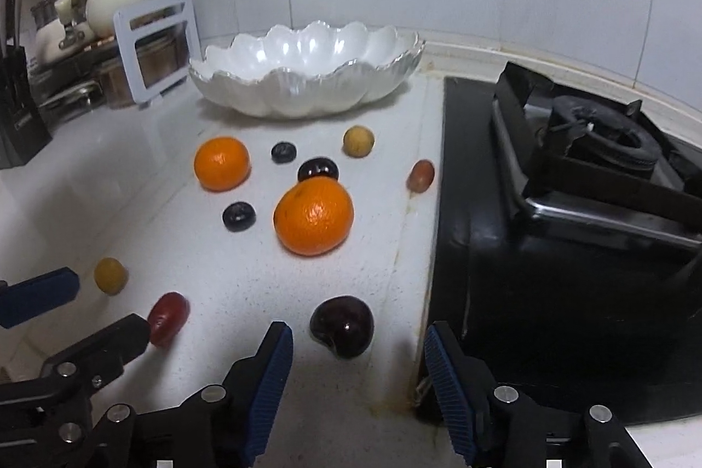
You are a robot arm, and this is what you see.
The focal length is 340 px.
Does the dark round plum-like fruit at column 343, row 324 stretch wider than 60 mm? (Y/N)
N
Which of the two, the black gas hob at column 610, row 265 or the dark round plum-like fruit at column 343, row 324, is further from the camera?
black gas hob
